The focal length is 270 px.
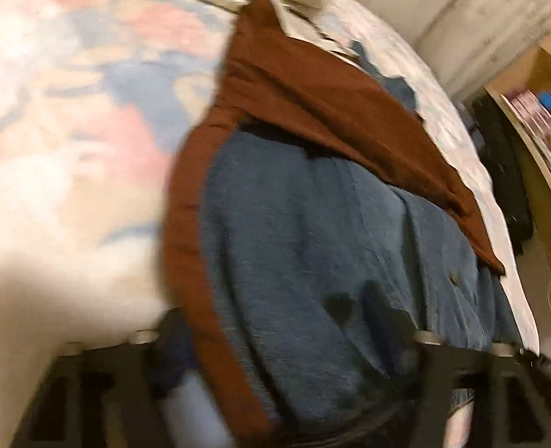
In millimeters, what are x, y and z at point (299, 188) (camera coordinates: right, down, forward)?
(14, -20, 155)

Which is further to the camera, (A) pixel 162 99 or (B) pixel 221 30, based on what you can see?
(B) pixel 221 30

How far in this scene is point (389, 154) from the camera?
21.9 cm

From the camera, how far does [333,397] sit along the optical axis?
9.1cm

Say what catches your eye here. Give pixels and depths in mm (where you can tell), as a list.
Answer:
- blue denim jacket [317, 232]: 143 mm
- rust-brown garment [317, 86]

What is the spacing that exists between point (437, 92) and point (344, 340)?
1135 millimetres

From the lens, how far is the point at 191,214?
11.9 cm

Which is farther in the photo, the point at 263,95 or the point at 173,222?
the point at 263,95

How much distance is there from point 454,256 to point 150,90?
28.5 centimetres

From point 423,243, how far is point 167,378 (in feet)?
0.602

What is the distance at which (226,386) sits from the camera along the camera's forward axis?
8.9cm

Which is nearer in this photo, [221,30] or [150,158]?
[150,158]

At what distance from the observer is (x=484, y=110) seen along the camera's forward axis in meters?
1.060

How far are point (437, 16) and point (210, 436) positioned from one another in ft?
5.716

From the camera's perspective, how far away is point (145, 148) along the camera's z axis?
13.5 cm

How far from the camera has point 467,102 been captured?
121.3 centimetres

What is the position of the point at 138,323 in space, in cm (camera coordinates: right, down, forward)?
(-5.9, 4.3, 10.0)

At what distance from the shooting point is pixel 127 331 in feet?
0.315
